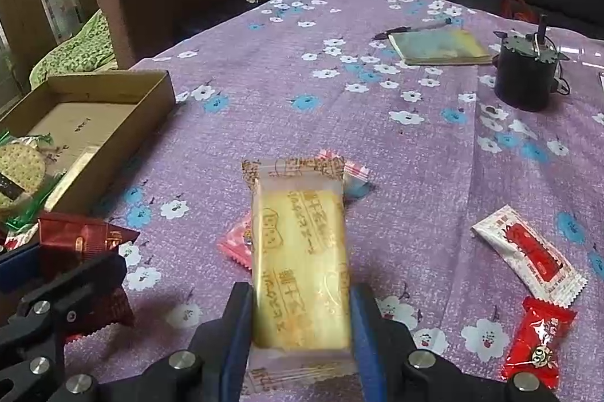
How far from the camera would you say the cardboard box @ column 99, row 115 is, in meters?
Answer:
About 0.321 m.
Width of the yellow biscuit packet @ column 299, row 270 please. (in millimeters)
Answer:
Looks like 34 mm.
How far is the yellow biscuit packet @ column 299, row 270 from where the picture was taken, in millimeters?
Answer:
It's about 123 mm away.
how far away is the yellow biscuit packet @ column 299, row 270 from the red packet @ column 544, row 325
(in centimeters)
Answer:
Around 12.1 cm, point to point.
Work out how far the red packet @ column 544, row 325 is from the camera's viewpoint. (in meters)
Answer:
That's 0.130 m.
